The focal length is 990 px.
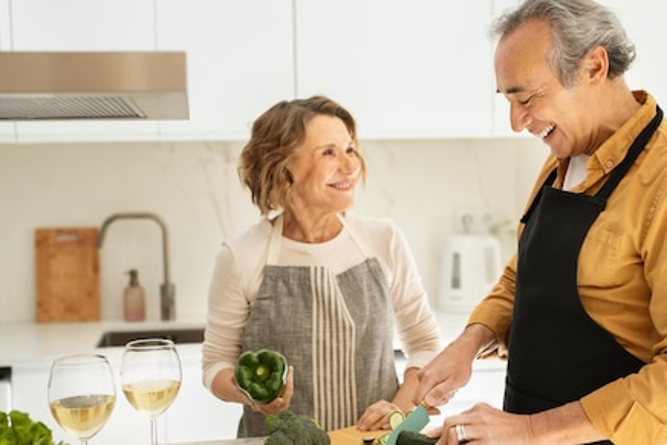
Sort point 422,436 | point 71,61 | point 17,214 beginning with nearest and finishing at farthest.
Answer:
point 71,61
point 422,436
point 17,214

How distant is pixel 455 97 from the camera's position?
3.54 meters

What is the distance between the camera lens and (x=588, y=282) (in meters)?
1.84

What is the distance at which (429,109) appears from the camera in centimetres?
353

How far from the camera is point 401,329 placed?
252 centimetres

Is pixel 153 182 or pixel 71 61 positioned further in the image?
pixel 153 182

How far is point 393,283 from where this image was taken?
2461mm

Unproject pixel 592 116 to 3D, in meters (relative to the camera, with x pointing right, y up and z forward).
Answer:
(0.50, 0.20, 1.91)

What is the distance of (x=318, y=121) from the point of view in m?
2.42

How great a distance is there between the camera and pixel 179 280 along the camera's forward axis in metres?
3.92

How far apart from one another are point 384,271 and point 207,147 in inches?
65.0

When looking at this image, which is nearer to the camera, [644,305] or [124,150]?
[644,305]

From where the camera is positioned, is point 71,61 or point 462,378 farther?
point 462,378

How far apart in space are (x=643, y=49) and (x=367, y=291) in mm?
1494

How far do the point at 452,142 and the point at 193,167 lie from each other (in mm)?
1043

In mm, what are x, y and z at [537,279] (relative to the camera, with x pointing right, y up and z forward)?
(401, -111, 1944)

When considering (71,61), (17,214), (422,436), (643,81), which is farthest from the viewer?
(17,214)

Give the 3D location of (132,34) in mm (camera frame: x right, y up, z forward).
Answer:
(-683, 639, 3414)

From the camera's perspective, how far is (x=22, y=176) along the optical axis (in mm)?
3854

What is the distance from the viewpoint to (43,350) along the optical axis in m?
3.26

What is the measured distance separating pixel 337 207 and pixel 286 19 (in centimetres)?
128

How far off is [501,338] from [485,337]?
5 centimetres

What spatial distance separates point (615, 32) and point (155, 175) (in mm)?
2372
